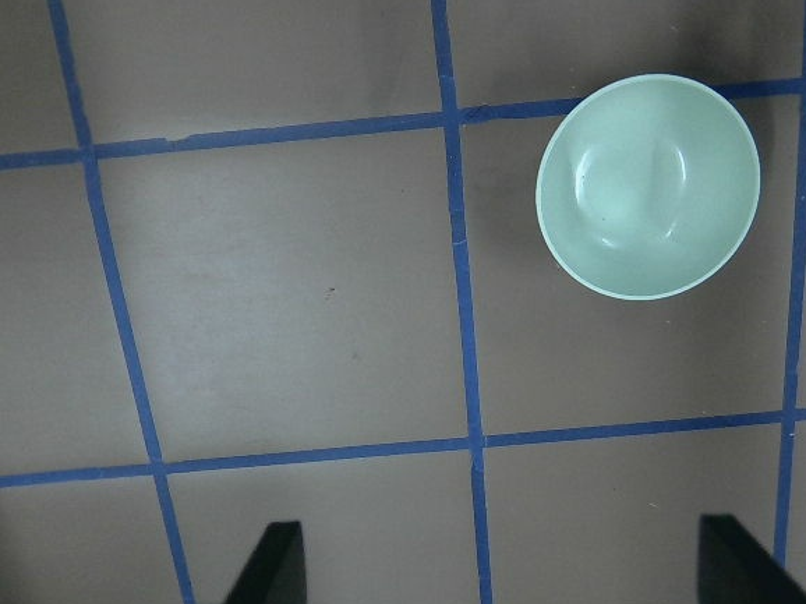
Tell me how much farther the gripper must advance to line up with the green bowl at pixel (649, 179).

The green bowl at pixel (649, 179): 29.0 centimetres.

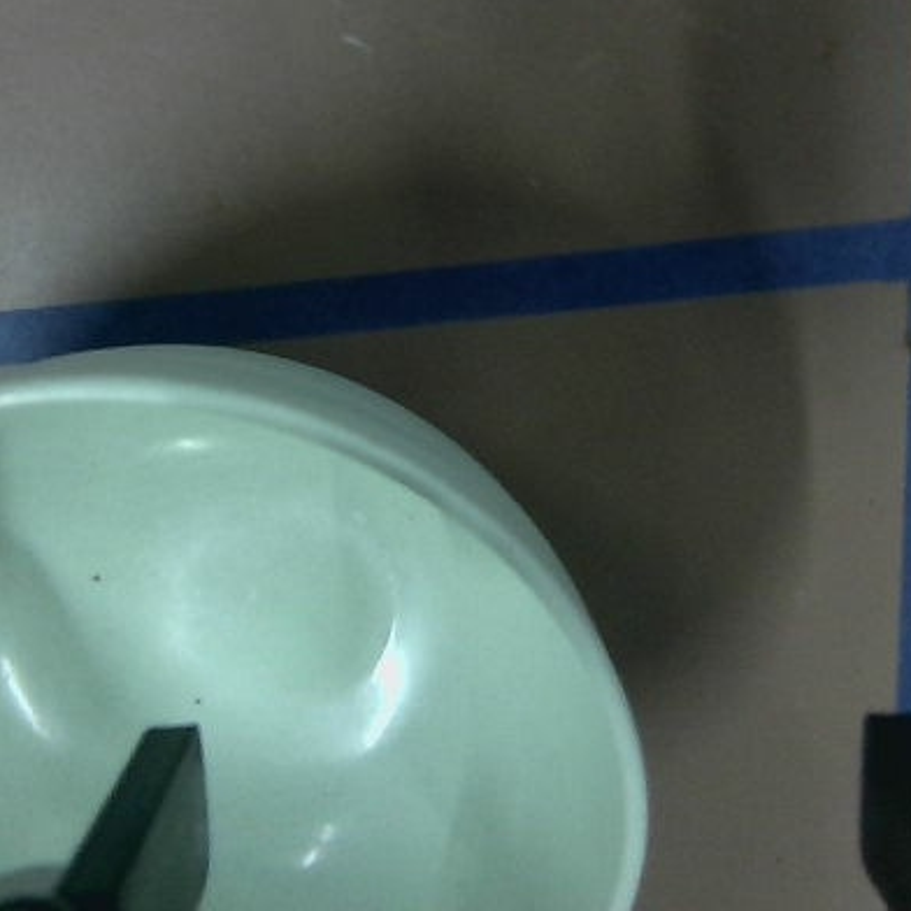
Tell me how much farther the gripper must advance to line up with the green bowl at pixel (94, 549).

The green bowl at pixel (94, 549): 3.8 centimetres.

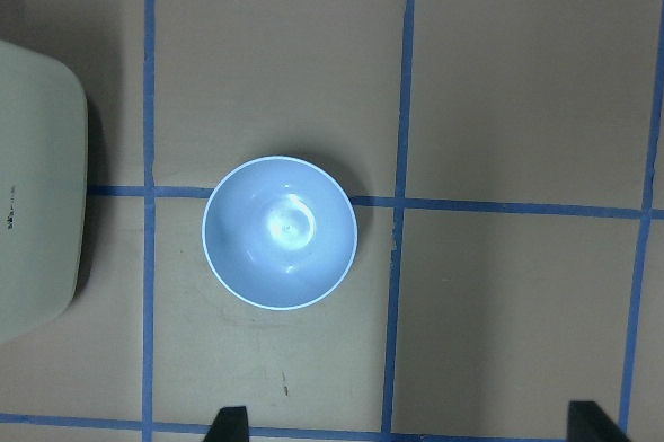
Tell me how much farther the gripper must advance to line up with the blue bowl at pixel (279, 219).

The blue bowl at pixel (279, 219): 34.8 centimetres.

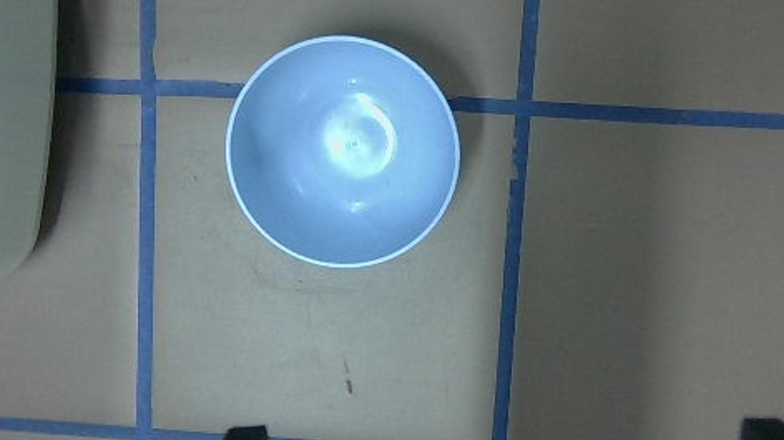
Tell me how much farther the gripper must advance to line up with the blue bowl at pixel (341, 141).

The blue bowl at pixel (341, 141): 33.8 centimetres.

